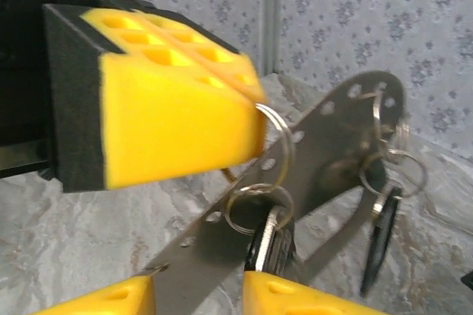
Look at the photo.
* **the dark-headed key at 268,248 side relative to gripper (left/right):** right
